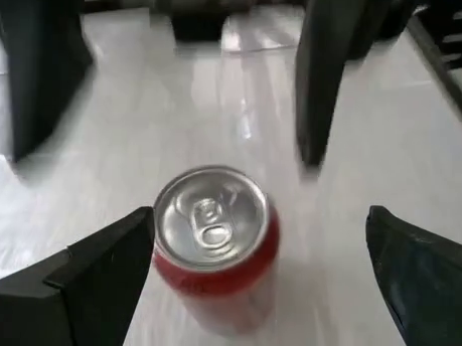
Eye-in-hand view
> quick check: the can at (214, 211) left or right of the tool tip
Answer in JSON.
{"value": "left"}
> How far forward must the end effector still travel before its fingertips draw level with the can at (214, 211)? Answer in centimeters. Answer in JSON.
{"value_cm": 4.3}
